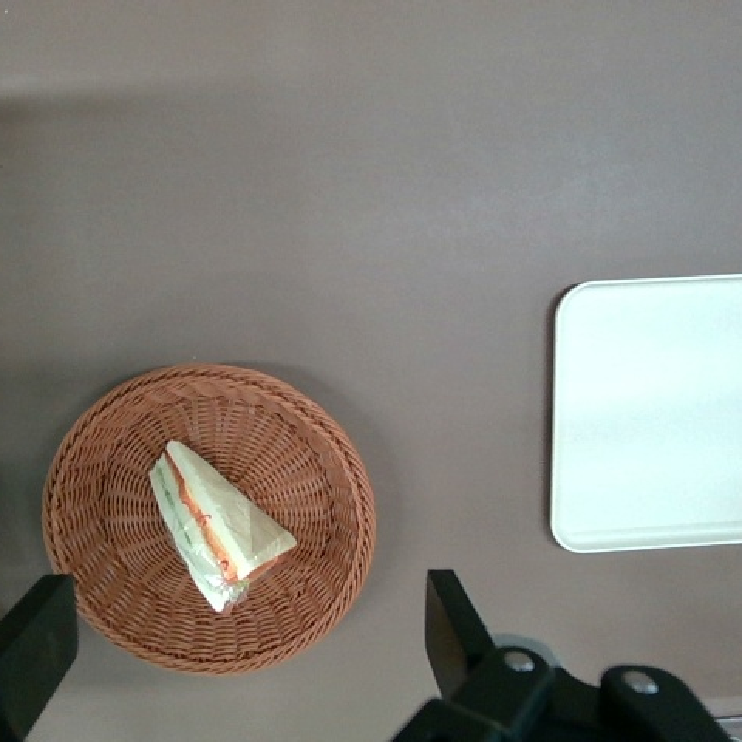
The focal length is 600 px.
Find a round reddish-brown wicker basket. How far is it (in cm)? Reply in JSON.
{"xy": [279, 447], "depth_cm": 55.6}
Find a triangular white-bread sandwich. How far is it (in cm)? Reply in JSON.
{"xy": [229, 541], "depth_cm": 47.1}
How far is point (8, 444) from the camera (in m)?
0.567
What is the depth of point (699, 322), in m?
0.560
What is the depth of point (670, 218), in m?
0.543
